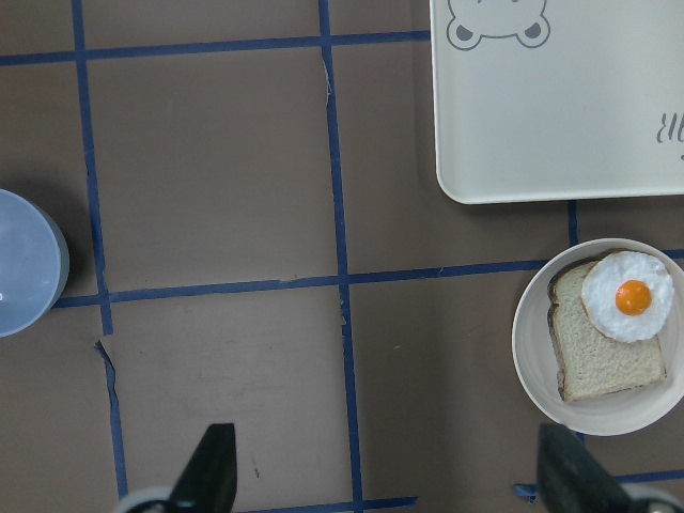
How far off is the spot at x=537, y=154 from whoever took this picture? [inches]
~19.9 inches
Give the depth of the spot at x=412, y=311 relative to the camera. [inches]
~20.1 inches
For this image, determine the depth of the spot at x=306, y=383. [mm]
~509 millimeters
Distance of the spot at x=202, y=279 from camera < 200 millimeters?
No
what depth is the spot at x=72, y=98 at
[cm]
~48.5 centimeters
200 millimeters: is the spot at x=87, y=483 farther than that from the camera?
Yes
